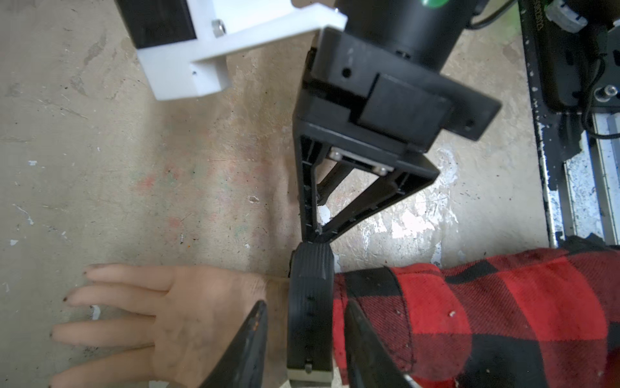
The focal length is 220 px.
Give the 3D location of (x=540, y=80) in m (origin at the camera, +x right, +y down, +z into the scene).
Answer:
(0.223, -0.098, 0.208)

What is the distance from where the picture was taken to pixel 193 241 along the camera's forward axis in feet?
0.64

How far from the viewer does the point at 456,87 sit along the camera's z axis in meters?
0.07

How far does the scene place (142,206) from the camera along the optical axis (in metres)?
0.20

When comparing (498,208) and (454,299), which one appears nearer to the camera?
(454,299)

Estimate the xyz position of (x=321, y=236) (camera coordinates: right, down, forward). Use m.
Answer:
(0.009, 0.026, 0.132)

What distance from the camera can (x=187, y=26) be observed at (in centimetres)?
8.3

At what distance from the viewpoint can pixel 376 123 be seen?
3.07 inches

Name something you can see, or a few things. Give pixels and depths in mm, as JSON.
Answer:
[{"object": "red plaid sleeve", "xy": [470, 318], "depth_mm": 127}, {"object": "watch", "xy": [310, 302], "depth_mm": 107}]

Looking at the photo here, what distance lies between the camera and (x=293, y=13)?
7.4cm

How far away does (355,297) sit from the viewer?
0.425 feet

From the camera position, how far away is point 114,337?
0.15 metres

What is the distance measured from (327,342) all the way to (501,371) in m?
0.10

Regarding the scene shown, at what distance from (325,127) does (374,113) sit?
0.059 ft

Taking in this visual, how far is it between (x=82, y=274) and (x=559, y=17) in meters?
0.49

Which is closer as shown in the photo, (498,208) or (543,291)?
(543,291)

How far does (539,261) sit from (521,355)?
0.198ft

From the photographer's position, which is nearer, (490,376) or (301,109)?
(301,109)
